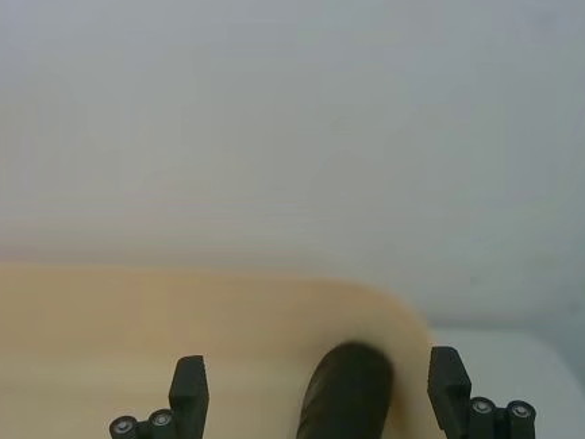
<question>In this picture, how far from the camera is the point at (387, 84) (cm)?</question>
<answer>32.0 centimetres</answer>
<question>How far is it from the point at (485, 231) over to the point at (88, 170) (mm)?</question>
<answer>277 millimetres</answer>
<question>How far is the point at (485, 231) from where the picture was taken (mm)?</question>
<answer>376 millimetres</answer>
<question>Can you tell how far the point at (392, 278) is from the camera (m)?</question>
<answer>0.404 metres</answer>
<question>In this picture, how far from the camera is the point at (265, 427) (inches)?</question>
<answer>12.5 inches</answer>
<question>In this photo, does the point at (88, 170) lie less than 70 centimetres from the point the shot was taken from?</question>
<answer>Yes</answer>
